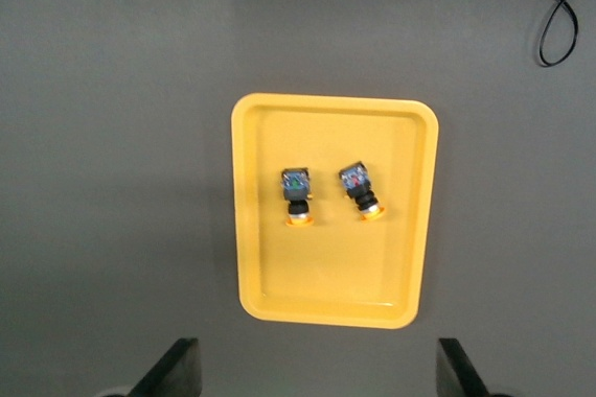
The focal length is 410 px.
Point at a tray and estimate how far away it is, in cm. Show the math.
Pixel: (324, 272)
Edge pixels: (235, 206), (429, 216)
Apparent span = √((429 - 235)² + (216 - 206)²) = 194 px
Real span ≈ 26.9 cm
Distance = focal length × real span / apparent span = 410 × 26.9 / 194 = 56.9 cm
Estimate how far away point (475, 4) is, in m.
0.491
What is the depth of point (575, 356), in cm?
63.7
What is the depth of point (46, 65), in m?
0.548
